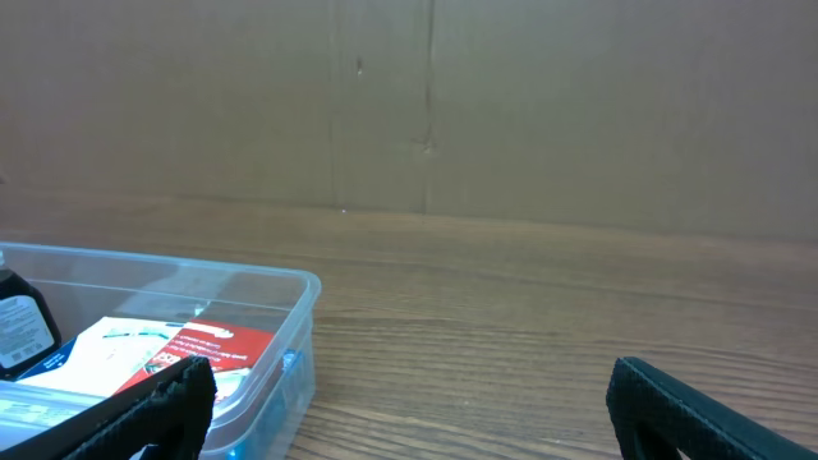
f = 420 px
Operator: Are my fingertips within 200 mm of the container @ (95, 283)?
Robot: no
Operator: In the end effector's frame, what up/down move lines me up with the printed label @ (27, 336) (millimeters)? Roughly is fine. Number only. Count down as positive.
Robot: 150
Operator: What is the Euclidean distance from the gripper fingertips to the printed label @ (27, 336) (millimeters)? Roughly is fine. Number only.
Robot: 397
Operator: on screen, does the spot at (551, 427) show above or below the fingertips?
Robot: below
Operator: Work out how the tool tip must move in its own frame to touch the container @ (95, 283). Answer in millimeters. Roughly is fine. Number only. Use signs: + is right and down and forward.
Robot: (-263, 115, 223)
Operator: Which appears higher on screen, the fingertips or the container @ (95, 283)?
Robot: the container @ (95, 283)
